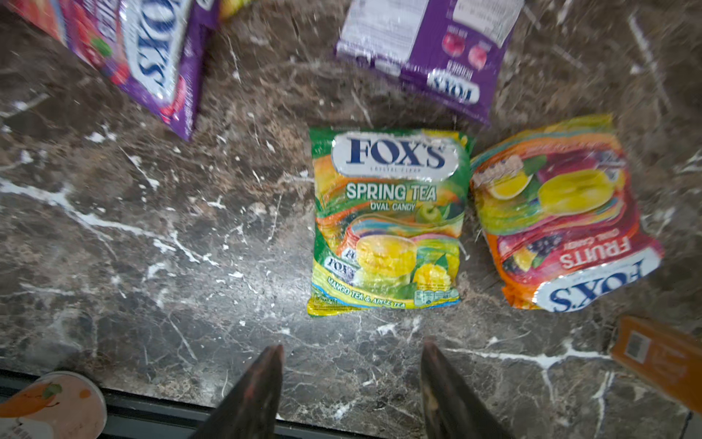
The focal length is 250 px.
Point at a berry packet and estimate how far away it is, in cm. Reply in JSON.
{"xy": [435, 44], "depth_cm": 18.1}
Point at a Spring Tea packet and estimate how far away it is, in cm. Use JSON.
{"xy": [391, 179], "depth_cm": 18.3}
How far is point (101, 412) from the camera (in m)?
0.229
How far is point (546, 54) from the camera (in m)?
0.209
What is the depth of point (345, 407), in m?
0.242
